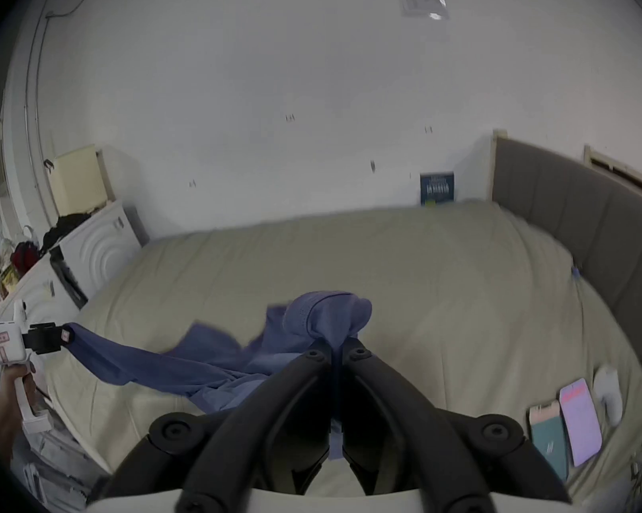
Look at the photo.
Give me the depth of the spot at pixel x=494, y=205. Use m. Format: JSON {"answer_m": 0.762}
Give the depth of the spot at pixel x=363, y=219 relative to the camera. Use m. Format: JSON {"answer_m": 0.908}
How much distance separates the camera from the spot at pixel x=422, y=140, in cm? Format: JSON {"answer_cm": 86.1}
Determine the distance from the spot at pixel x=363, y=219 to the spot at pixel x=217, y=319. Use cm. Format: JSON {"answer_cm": 66.0}
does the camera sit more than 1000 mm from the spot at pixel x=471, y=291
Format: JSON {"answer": false}
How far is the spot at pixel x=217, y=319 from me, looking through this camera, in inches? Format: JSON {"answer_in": 22.0}
